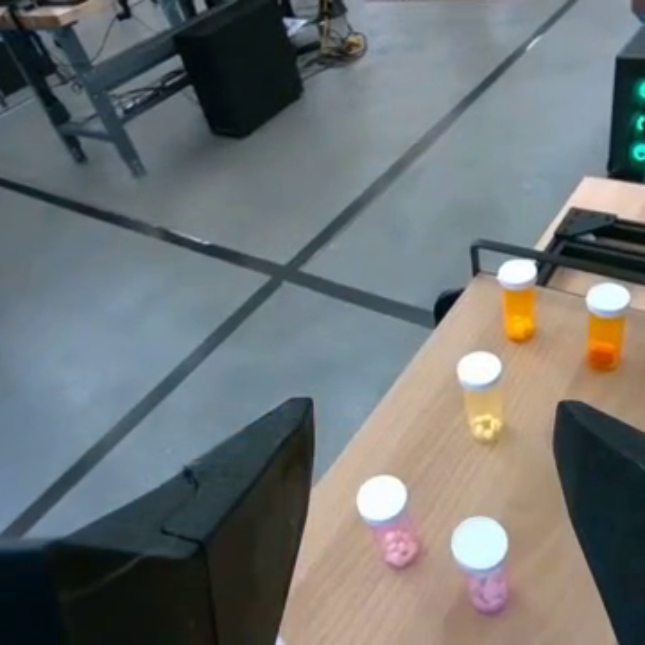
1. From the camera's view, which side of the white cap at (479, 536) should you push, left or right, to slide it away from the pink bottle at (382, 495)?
left
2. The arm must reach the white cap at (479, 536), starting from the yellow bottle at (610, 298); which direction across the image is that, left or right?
left
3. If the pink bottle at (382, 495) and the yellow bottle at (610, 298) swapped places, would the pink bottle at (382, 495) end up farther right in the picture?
yes
